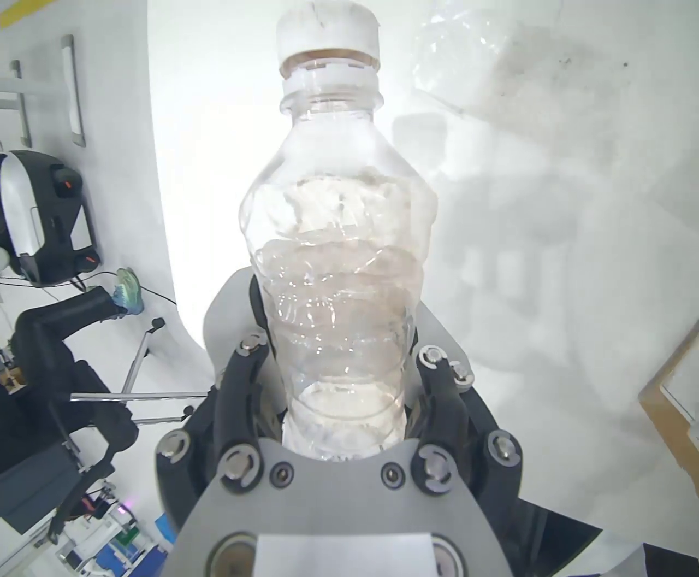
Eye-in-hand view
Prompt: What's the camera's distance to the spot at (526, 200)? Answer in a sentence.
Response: The camera is separated from the spot at (526, 200) by 5.4 in.

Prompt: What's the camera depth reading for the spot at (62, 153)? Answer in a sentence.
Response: The distance between the lens and the spot at (62, 153) is 51.4 in.

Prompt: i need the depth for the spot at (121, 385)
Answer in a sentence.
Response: In camera coordinates, the spot at (121, 385) has a depth of 79.5 in.

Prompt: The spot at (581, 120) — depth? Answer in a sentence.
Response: From the viewpoint of this photo, the spot at (581, 120) is 4.5 in away.

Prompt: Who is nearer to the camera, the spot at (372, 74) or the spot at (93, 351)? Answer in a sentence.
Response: Between the spot at (372, 74) and the spot at (93, 351), the one that comes first in depth is the spot at (372, 74).

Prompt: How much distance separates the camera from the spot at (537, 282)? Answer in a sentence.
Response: The camera is separated from the spot at (537, 282) by 5.9 in.

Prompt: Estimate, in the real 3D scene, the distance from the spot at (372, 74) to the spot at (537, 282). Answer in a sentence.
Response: The spot at (372, 74) and the spot at (537, 282) sit about 5.5 in from each other.

